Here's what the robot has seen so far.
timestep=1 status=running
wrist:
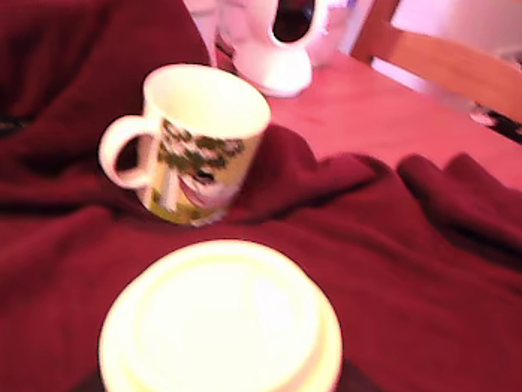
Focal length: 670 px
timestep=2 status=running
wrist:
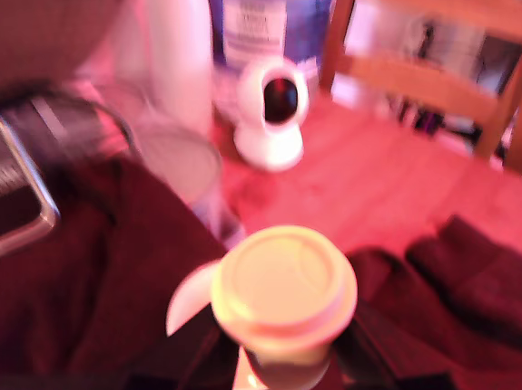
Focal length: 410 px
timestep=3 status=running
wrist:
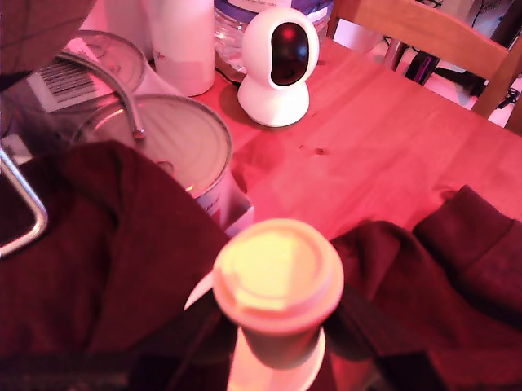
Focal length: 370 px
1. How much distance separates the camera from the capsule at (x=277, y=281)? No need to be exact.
The capsule at (x=277, y=281) sits about 9 cm away.
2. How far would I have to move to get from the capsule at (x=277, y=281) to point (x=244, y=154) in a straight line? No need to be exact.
Estimated: 32 cm.
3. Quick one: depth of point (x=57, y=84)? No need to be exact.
26 cm or so.
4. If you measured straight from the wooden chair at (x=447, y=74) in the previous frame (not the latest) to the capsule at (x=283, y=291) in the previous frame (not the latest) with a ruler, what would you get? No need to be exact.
approx 66 cm
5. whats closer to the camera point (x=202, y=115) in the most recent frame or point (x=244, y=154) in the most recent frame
That would be point (x=202, y=115) in the most recent frame.
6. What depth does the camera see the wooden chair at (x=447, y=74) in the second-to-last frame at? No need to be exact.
It's 64 cm away.
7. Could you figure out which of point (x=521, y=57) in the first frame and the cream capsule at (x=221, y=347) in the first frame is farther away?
Point (x=521, y=57) in the first frame is farther.
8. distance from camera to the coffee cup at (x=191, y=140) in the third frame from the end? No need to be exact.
I'd estimate 40 cm.
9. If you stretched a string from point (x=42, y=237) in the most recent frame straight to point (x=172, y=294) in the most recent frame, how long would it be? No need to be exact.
Estimated: 7 cm.
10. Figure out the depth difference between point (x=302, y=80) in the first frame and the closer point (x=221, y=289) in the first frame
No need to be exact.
Point (x=302, y=80) in the first frame is farther by 60 cm.
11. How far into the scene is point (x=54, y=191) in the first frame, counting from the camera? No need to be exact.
Roughly 42 cm from the viewpoint.
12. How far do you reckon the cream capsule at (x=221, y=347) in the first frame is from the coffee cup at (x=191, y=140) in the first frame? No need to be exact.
The distance is about 32 cm.
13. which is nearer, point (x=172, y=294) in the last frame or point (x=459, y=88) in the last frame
Closer: point (x=172, y=294) in the last frame
